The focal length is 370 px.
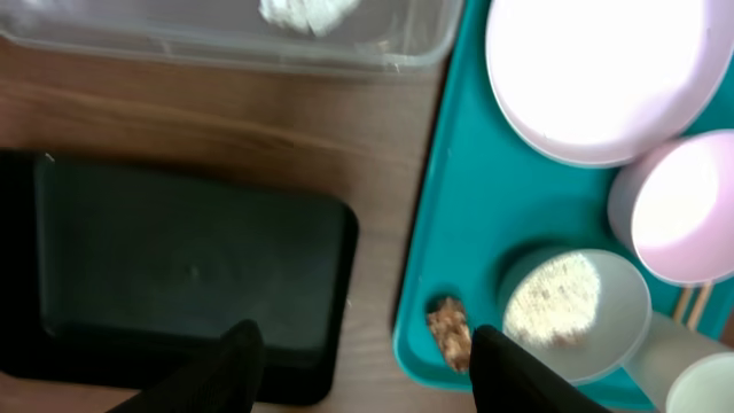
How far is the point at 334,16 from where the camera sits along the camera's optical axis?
25.2cm

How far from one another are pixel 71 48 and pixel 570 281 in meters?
0.440

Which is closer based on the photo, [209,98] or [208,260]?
[209,98]

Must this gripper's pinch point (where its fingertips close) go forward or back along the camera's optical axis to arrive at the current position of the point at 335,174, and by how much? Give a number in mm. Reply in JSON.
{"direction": "forward", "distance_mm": 213}

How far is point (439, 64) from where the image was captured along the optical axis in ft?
0.952

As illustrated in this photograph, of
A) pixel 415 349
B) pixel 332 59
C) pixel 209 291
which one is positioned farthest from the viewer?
pixel 415 349

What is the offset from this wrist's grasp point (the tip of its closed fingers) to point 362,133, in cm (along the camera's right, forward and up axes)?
(-0.3, 20.6, 9.4)

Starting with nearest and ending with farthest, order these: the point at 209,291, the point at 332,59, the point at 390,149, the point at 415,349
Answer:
the point at 332,59, the point at 390,149, the point at 209,291, the point at 415,349

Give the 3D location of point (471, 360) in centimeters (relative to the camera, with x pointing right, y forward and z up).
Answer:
(2.7, 9.6, -4.0)

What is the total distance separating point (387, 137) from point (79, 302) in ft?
0.996

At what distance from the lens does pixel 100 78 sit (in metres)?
0.280

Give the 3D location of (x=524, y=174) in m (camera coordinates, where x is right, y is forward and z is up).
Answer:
(0.132, 0.313, 0.028)

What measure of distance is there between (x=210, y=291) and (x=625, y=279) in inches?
14.01

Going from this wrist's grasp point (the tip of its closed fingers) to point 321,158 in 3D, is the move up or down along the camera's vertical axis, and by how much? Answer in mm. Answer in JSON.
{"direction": "up", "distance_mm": 74}

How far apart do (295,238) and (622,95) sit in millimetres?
292

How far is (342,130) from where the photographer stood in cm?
29.9

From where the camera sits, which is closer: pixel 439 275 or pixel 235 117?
pixel 235 117

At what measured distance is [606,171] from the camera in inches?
12.42

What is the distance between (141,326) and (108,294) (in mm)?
40

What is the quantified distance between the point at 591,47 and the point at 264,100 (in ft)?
0.847

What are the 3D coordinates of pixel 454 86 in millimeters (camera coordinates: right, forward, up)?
(67, 289, 94)

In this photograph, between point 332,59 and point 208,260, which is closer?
point 332,59

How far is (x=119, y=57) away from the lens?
277 millimetres

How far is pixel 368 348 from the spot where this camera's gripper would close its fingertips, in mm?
275

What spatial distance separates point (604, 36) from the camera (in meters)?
0.286

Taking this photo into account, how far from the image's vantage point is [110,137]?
0.958 feet

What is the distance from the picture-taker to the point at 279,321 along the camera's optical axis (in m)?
0.338
